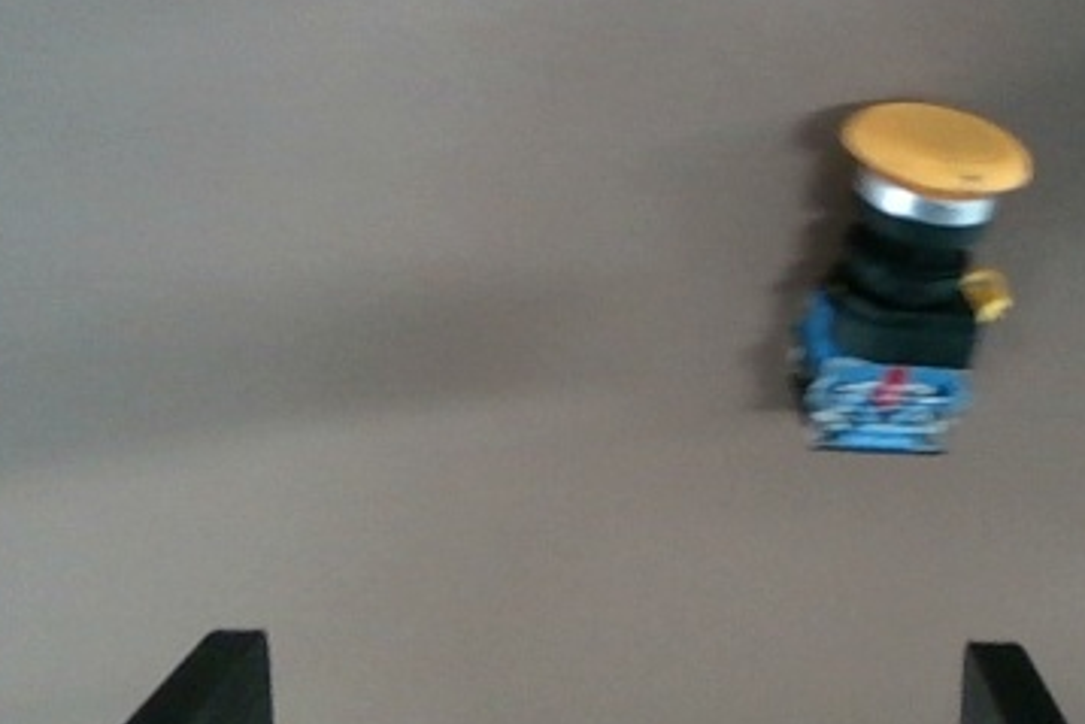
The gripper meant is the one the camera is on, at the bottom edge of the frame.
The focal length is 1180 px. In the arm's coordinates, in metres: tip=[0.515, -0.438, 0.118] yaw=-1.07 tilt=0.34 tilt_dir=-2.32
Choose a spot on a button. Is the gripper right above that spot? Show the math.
Button: pixel (907, 283)
Spot straight below the gripper: (586, 313)
Gap right in the picture ≈ 0.069 m
Gap up in the picture ≈ 0.016 m
Picture right, in the arm's axes = (cos(yaw), sin(yaw)) = (cos(-1.07), sin(-1.07)) = (0.480, -0.877)
Picture up, in the arm's axes = (-sin(yaw), cos(yaw)) = (0.877, 0.480)
Move = gap right × picture right + gap up × picture up = 0.069 × (0.480, -0.877) + 0.016 × (0.877, 0.480) = (0.047, -0.053) m
Target = tip + move = (0.515, -0.438) + (0.047, -0.053) = (0.562, -0.491) m
Distance to move = √(0.047² + (-0.053)²) = 0.071 m
Lined up (within 0.02 m)? 0.071 ≥ 0.02, so no
